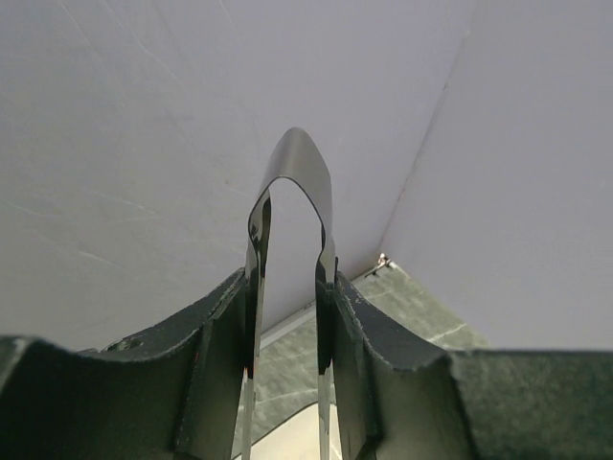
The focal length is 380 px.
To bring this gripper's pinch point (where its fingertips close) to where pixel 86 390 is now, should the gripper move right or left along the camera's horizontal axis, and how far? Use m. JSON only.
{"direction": "left", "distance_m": 0.019}

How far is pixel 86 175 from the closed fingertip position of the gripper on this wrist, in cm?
13.5

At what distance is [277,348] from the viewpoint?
400mm

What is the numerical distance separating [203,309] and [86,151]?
5.71 inches

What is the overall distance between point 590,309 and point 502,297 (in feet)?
0.278

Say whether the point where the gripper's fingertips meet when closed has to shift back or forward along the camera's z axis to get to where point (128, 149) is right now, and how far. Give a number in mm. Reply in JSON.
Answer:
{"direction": "forward", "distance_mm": 61}

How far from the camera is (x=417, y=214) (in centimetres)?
49.1

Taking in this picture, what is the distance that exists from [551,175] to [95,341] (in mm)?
424

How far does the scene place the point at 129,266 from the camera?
0.259 m

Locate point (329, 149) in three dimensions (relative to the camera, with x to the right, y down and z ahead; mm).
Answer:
(21, -74, 333)

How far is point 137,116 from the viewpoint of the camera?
7.99 inches

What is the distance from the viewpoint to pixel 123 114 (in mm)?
198

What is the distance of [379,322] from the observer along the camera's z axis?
9.1 centimetres

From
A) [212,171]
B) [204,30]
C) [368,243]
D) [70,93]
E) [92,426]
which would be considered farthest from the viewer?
[368,243]

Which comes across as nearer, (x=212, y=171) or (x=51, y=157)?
(x=51, y=157)

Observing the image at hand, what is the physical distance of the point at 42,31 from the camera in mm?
157

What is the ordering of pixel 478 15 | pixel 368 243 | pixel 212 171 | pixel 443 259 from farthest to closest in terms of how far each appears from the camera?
pixel 368 243, pixel 443 259, pixel 478 15, pixel 212 171

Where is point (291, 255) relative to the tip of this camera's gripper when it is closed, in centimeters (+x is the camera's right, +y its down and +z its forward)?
(-0.8, 0.6, 24.2)

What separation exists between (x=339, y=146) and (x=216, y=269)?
15.5 cm

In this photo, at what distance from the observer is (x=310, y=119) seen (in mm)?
295

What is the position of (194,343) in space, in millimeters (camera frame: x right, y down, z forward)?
(-23, 23, 76)

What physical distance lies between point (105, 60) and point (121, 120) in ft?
0.101

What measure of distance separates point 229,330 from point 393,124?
0.329 meters

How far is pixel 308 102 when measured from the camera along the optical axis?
283 mm

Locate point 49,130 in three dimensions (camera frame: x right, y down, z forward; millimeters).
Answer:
(-124, -49, 179)

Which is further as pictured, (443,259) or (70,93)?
(443,259)

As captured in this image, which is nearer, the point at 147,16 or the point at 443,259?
the point at 147,16
